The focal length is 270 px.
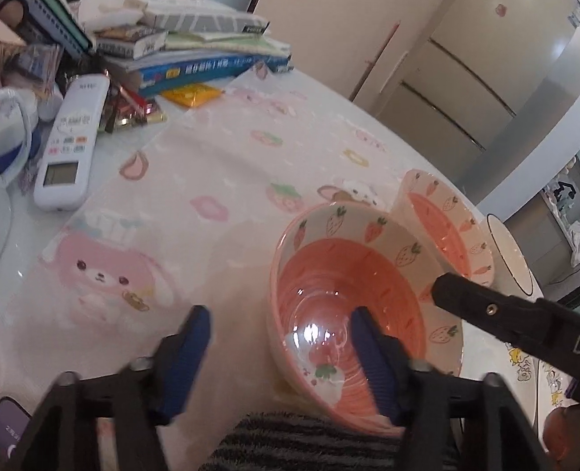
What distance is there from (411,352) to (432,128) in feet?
3.923

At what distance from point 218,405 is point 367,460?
8.0cm

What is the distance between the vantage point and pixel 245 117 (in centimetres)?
26.7

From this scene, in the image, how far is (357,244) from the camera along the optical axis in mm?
166

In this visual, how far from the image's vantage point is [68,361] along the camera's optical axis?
0.091 metres

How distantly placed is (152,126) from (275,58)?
25.8cm

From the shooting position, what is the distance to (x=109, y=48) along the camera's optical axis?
17.7cm

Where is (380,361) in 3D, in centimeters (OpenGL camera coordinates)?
(3.1, -4.2, -8.2)

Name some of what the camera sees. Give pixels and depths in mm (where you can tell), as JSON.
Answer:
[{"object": "remote control", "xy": [67, 142], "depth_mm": 136}, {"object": "phone", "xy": [3, 444]}, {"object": "striped cloth", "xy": [301, 467], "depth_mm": 83}]

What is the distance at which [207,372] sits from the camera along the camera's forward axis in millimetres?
122

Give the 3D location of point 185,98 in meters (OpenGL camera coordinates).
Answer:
(-0.106, 0.141, -0.241)

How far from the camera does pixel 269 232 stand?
0.630 feet

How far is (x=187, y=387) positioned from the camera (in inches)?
3.10

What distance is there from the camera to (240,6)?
7.967 feet

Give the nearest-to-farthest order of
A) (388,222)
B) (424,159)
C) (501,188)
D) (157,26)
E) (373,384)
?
(373,384) < (388,222) < (157,26) < (424,159) < (501,188)

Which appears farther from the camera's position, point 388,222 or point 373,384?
point 388,222

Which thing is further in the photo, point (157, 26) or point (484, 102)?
point (484, 102)

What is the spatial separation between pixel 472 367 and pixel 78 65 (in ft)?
1.635
